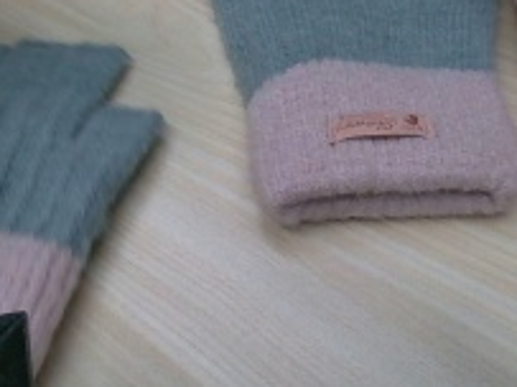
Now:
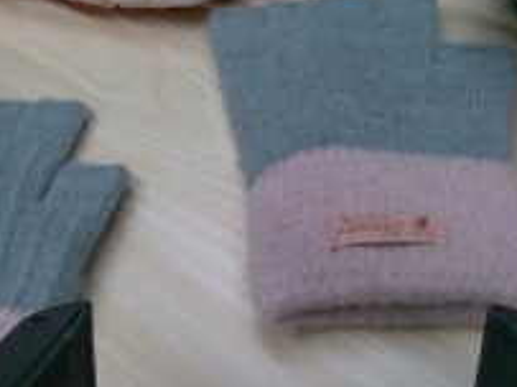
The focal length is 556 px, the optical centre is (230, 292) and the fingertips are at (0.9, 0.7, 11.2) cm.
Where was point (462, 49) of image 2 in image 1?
out of view
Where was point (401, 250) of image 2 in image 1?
[394, 143]
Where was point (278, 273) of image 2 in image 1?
[281, 166]
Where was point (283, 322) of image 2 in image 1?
[286, 212]
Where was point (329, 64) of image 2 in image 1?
out of view
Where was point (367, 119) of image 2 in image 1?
[359, 37]
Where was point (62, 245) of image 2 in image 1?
[90, 182]
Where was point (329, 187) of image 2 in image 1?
[326, 91]
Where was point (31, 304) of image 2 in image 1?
[54, 235]
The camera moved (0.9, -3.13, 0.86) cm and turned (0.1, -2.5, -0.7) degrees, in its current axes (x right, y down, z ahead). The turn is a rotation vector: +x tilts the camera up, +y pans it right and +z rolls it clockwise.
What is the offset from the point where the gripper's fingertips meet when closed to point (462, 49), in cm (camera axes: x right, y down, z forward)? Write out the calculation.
Match in image 1: out of view, so can't triangulate
Estimated depth: about 20.6 cm
Right of the camera = (x - centre x) * depth / focal length = (462 - 230) * 20.6 / 556 = 8.6 cm
Down from the camera = (y - centre y) * depth / focal length = (49 - 292) * 20.6 / 556 = -9.0 cm
From the fingertips = (right, down, depth) - fingertips = (8.6, -9.0, 20.6) - (0.9, 0.7, 11.2) = (7.7, -9.7, 9.4) cm
Would closing now pinch that exact spot? no
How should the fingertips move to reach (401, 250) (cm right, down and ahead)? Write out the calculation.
Match in image 1: (394, 143)
Lens distortion: small
Corrected for the turn = (394, 143) rotated by (-0.1, 2.5, 0.7) degrees = (422, 144)
Shift in y = 144 - 250 = -106 px
Pixels from centre = 144 - 292 = -148 px
Depth = (focal length * move down - pixels from centre * move ahead) / shift = (556 * (-3.13) - (-148) * 0.86) / (-106) = (-1740.28 - (-127.28)) / (-106) = -1613 / (-106) = 15.2 cm
Right of the camera = (x - centre x) * depth / focal length = (401 - 230) * 15.2 / 556 = 4.7 cm
Down from the camera = (y - centre y) * depth / focal length = (250 - 292) * 15.2 / 556 = -1.1 cm
From the fingertips = (right, down, depth) - fingertips = (4.7, -1.1, 15.2) - (0.9, 0.7, 11.2) = (3.8, -1.8, 4.0) cm
Would closing now pinch that exact spot? no
